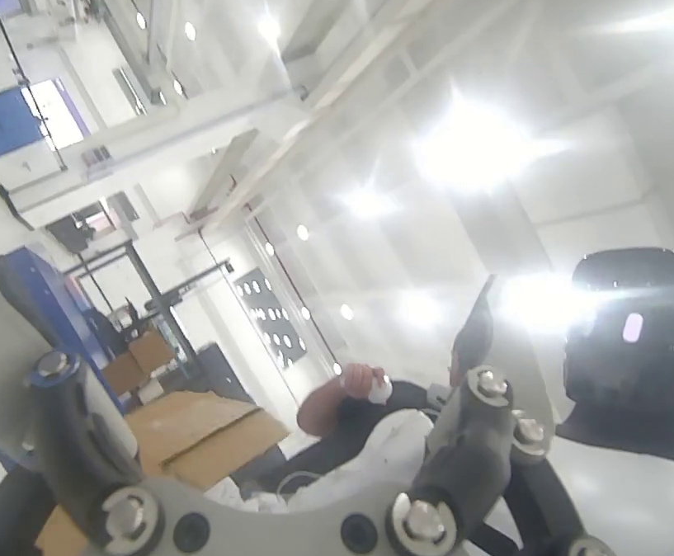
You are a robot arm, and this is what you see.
Does the point at <594, 103> appear deeper in the image than the point at <184, 199>? Return a boolean. Answer: False
the camera and the point at <219, 101> less than 3.2 meters apart? Return a boolean. Answer: False
From where the camera stands, is the point at <40, 70> or the point at <538, 118> closer? Answer: The point at <538, 118>
I want to know how far the point at <388, 94> is from the point at <538, 118>. I need it in meters. Answer: 2.07 meters
